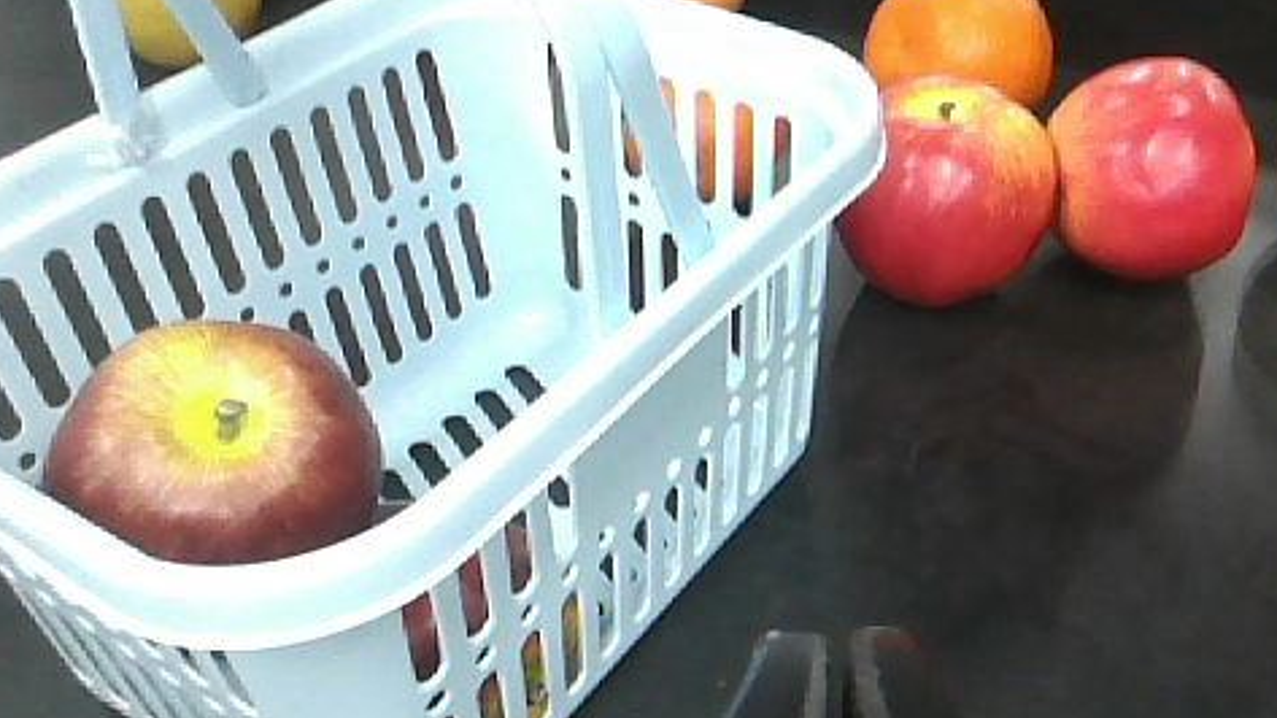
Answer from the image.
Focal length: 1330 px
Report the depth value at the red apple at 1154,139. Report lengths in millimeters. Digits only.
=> 519
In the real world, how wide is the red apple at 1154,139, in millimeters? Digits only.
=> 76
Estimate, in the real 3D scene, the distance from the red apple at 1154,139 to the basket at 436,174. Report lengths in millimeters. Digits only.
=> 271
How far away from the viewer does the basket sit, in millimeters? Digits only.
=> 482
